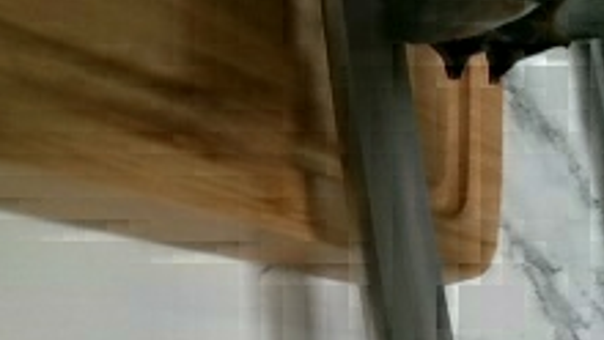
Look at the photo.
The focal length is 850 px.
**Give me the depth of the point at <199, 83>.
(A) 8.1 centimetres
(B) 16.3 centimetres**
B

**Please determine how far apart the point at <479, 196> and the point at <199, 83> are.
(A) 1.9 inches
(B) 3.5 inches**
B

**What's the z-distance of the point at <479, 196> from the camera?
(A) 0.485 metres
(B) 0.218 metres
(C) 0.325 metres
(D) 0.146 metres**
B

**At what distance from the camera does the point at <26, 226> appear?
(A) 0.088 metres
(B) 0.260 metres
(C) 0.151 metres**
C

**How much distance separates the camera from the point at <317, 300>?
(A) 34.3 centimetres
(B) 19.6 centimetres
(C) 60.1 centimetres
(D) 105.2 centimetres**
B

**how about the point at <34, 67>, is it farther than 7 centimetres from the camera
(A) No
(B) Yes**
B

